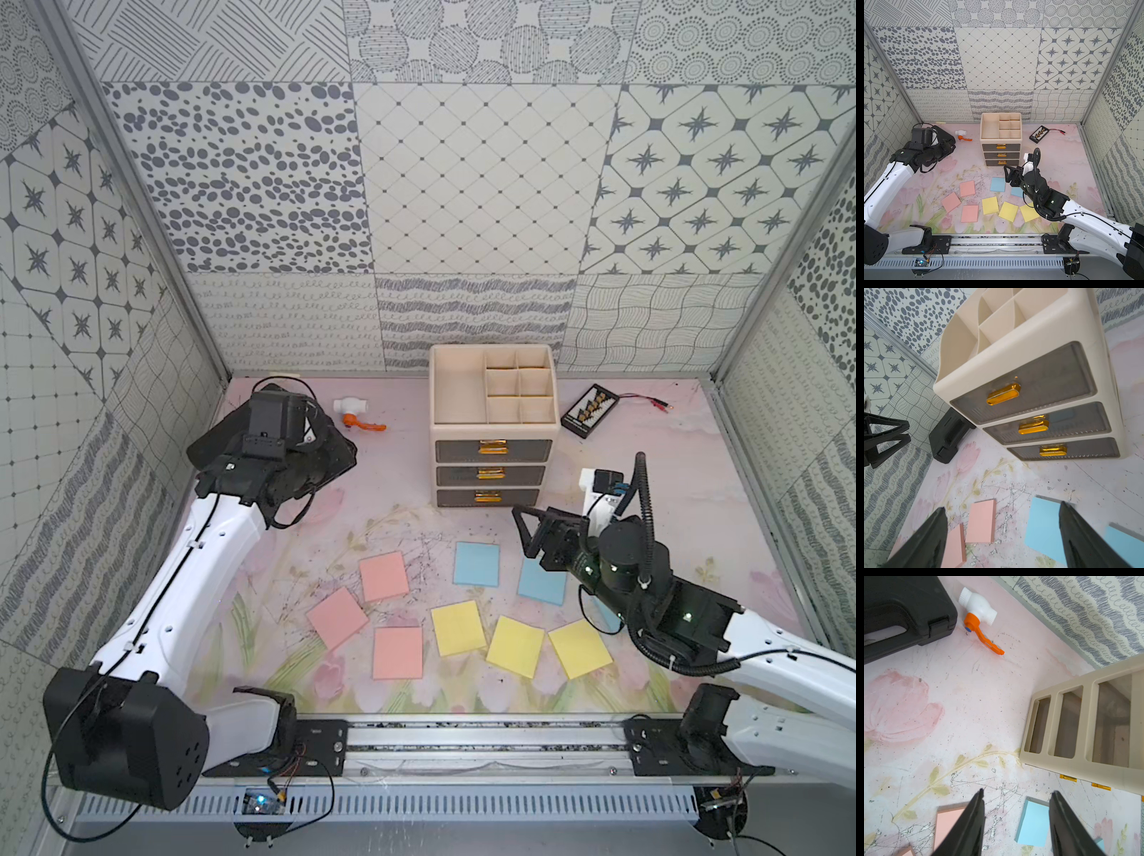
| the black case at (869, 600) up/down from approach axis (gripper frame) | Up: 5in |
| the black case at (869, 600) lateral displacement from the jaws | Left: 7in |
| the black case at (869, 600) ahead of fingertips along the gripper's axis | 7in |
